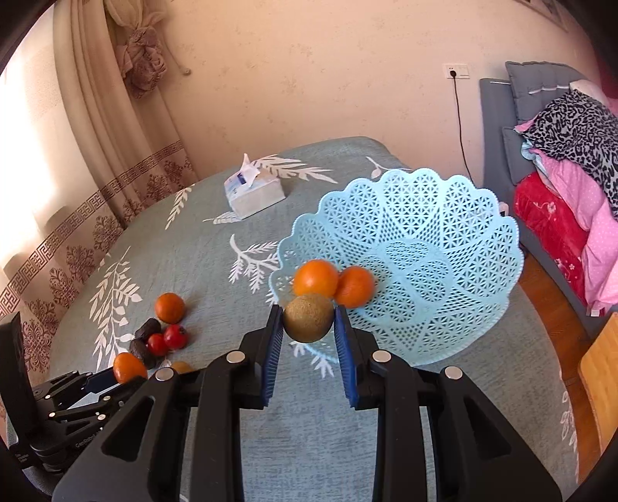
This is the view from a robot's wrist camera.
**Question:** depth check: the surface at 277,339 beyond the light blue lattice basket at 444,247? True or false?
**Answer:** False

**Question:** What distance is the surface at 449,363 from the camera at? Tell me briefly.
**Answer:** About 14.0 cm.

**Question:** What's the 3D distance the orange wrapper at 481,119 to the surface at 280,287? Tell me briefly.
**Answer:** I can't find the orange wrapper in this picture.

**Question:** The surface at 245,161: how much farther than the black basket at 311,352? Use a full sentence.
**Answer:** I'd need a view that shows the black basket, and this one doesn't.

